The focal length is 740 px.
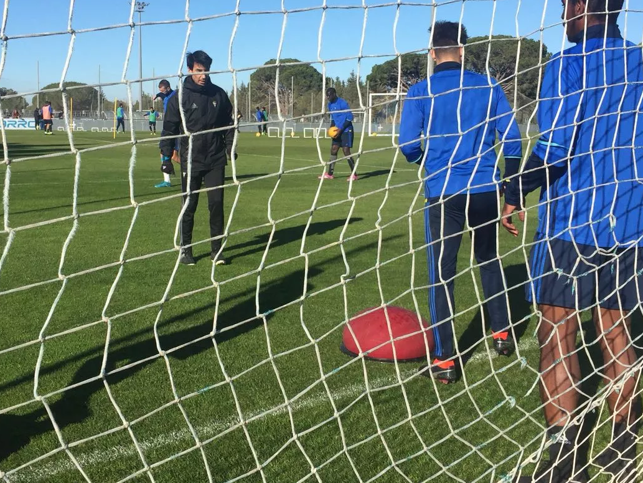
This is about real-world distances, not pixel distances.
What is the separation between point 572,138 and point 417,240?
4.80 metres

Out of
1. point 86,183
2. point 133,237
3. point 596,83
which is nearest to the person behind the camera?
point 596,83

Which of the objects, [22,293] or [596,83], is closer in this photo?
[596,83]

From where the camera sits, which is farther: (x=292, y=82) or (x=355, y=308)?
(x=355, y=308)

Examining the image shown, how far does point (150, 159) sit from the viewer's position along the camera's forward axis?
19.1 m

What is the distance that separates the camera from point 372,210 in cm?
964

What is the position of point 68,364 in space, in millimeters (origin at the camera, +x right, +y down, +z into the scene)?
(-1358, 655, 3965)

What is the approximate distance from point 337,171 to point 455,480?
13.9 metres

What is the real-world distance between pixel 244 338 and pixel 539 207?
1.98 meters

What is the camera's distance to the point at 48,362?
13.1 ft

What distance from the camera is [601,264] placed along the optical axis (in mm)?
2893

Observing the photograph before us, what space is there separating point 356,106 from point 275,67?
2.34 ft

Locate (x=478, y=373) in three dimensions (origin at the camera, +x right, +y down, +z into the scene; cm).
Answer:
(82, 68, 397)

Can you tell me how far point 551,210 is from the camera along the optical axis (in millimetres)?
2934

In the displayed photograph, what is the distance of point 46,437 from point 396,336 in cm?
169

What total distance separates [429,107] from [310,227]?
516 centimetres

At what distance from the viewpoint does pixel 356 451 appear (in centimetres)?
307

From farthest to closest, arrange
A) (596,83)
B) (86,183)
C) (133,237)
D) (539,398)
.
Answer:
1. (86,183)
2. (133,237)
3. (539,398)
4. (596,83)

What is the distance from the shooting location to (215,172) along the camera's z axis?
20.5 feet

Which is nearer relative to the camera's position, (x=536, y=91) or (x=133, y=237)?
(x=536, y=91)

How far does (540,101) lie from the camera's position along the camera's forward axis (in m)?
2.85

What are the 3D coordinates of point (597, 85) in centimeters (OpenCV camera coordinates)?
(105, -60, 284)

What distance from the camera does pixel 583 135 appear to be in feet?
9.44
